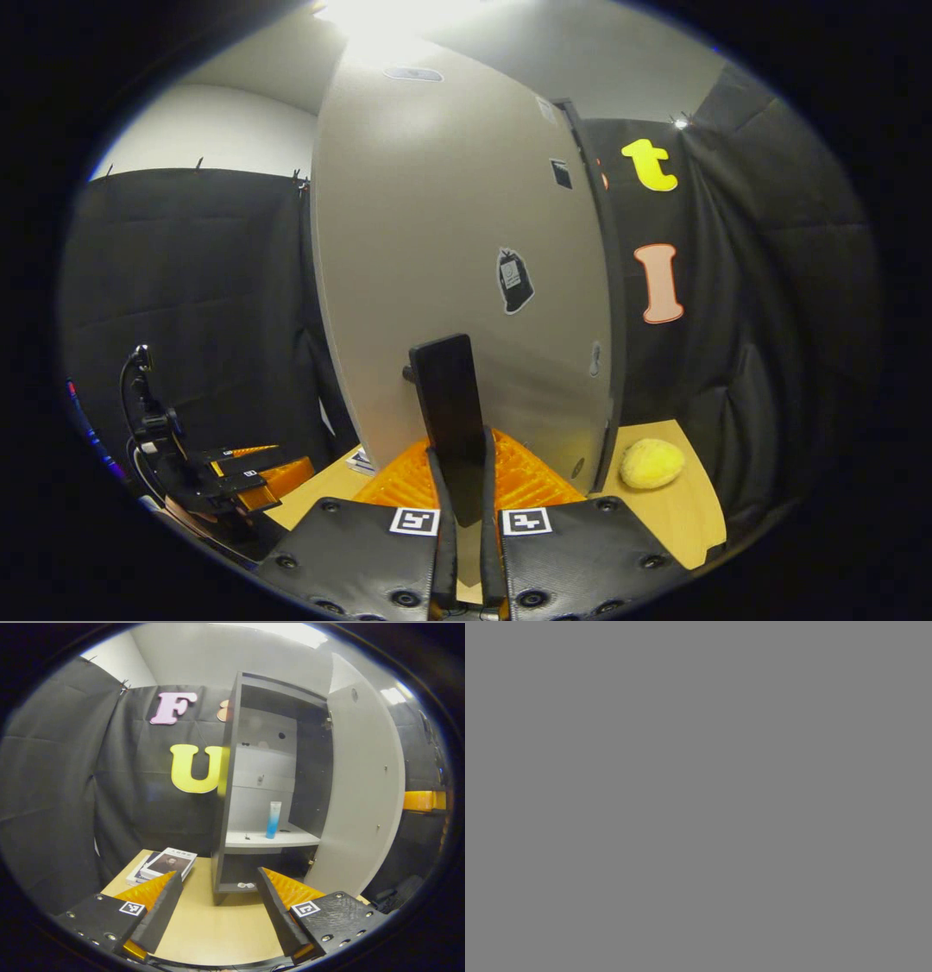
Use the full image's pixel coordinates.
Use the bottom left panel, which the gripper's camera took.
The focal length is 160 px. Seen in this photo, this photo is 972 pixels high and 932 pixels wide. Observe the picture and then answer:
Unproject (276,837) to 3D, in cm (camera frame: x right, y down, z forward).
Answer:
(15.7, 15.7, 50.9)

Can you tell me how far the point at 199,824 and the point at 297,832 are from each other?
0.538 meters

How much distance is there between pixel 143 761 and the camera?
2.589 feet

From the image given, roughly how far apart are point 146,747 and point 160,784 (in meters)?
0.291

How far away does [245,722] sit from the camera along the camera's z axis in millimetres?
684

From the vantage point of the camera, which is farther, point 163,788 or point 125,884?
point 163,788

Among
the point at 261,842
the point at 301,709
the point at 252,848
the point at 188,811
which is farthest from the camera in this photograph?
the point at 188,811

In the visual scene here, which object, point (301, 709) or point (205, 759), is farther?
point (205, 759)

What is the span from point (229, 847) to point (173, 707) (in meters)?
1.060

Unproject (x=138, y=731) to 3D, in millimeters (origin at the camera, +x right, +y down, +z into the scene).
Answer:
(-595, -491, 770)

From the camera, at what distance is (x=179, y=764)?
831 mm

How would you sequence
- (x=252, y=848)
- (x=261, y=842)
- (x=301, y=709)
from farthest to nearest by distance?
(x=252, y=848) → (x=301, y=709) → (x=261, y=842)

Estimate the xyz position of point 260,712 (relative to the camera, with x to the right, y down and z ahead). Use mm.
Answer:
(155, -502, 680)

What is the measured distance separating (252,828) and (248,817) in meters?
0.146

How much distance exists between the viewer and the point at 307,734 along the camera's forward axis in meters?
0.625

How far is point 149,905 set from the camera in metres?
0.070

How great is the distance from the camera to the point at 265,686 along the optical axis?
41.6 centimetres

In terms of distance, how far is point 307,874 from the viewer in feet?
1.589

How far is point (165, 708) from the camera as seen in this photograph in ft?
2.710

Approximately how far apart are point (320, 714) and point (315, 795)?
402 millimetres

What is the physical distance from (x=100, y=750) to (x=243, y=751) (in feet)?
2.974

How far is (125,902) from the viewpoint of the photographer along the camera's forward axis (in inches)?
2.29

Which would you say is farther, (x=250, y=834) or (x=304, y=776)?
(x=304, y=776)
